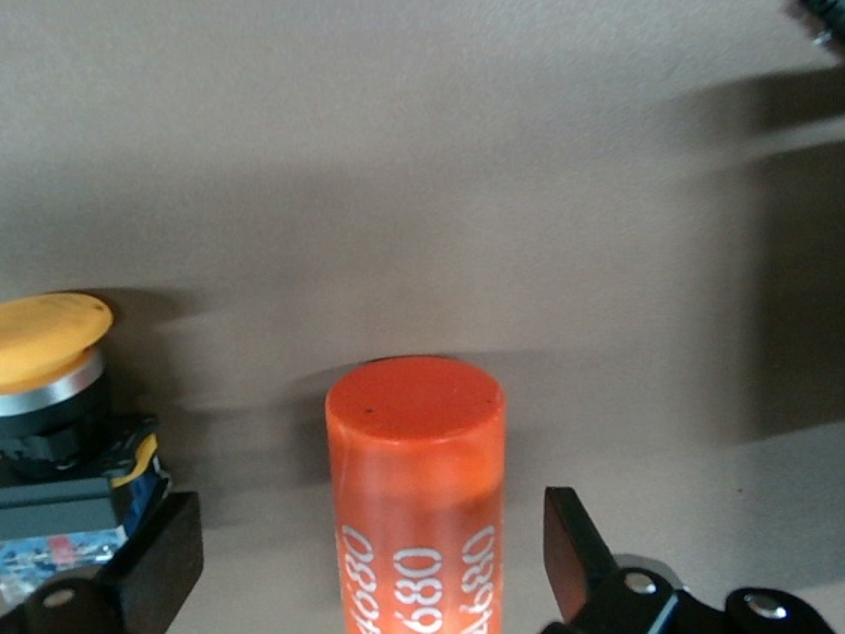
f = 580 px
Lateral shift needed to align the end effector with the orange cylinder at (416,493)?

Right by 0.4 inches.

How far apart sideways are the gripper tips and the yellow button at (35,425), and in what direction?

Left by 3.1 inches.

